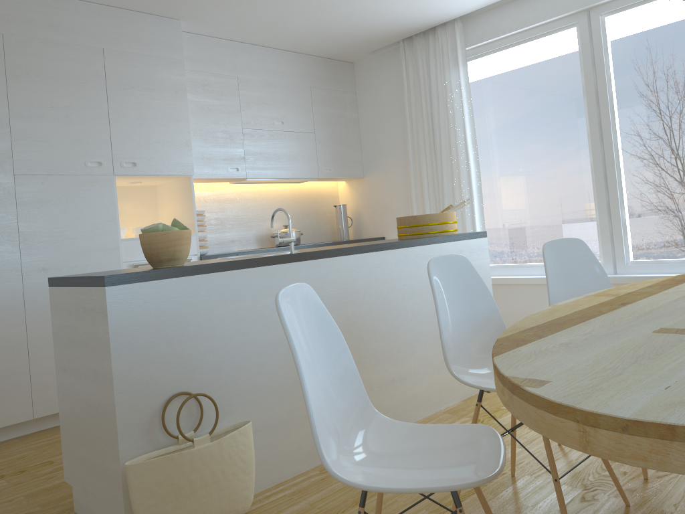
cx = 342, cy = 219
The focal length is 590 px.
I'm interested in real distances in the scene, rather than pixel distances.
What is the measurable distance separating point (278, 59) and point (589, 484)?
4151mm

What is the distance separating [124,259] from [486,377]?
272cm

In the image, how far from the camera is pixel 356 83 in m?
5.90

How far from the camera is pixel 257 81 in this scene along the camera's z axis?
5068 mm

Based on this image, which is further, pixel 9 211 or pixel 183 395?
pixel 9 211

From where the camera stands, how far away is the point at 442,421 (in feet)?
10.1

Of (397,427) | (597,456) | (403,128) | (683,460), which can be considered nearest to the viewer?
(683,460)

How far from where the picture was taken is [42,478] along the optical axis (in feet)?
9.18

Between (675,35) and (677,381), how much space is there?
3672mm

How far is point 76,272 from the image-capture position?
3.73 metres

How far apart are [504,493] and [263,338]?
1.11 m

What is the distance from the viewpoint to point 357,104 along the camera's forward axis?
590cm

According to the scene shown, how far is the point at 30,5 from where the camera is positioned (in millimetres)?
3666

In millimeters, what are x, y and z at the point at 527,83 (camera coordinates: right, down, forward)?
(1459, -1069, 4670)

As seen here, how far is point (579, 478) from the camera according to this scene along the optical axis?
2264 mm

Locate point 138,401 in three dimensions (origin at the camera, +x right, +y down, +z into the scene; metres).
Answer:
(-0.72, 0.65, 2.10)

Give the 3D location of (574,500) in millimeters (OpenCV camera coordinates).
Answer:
(821, 995, 2096)

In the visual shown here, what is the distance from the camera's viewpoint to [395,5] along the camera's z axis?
4.50 meters

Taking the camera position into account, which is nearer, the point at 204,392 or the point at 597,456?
the point at 597,456

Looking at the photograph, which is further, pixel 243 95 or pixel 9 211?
pixel 243 95

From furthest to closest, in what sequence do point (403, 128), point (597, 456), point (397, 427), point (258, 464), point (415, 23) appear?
1. point (403, 128)
2. point (415, 23)
3. point (258, 464)
4. point (397, 427)
5. point (597, 456)

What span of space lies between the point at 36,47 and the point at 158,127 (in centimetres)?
89

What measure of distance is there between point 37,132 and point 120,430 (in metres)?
2.31
